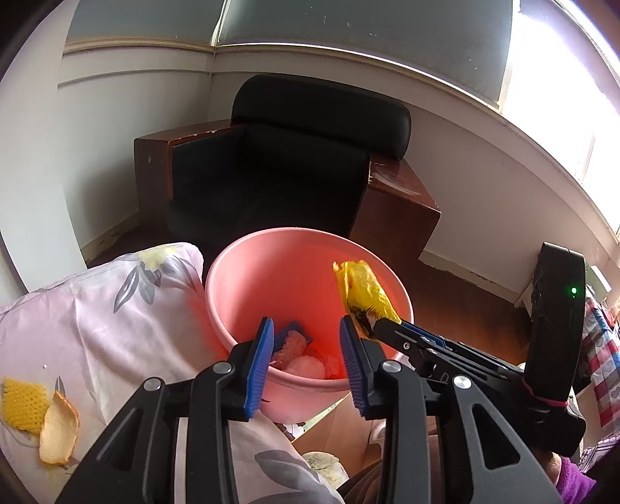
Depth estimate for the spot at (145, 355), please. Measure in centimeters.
16.8 centimeters

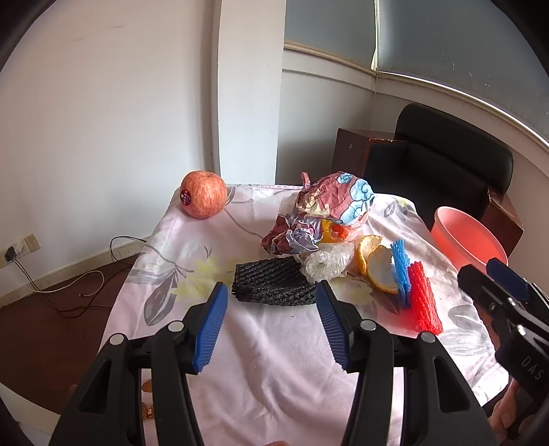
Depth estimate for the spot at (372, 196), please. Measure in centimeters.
25.4 centimeters

